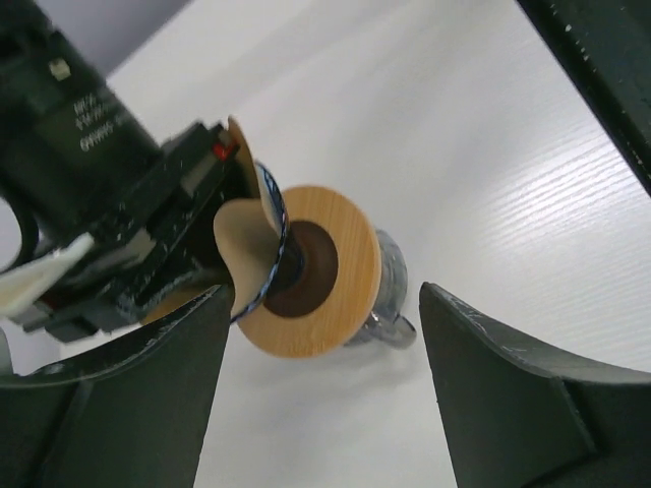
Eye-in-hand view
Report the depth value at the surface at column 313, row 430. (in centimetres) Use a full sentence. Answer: From where the picture was taken, the surface at column 313, row 430 is about 35.1 cm away.
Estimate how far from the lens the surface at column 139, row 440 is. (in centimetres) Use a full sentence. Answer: The surface at column 139, row 440 has a depth from the camera of 7.9 cm.
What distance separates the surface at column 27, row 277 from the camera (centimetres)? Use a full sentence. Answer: The surface at column 27, row 277 appears at a camera distance of 11.9 cm.
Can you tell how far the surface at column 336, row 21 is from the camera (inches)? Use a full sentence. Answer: The depth of the surface at column 336, row 21 is 17.3 in.
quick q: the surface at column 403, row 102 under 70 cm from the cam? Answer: yes
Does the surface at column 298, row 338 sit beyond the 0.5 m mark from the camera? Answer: no
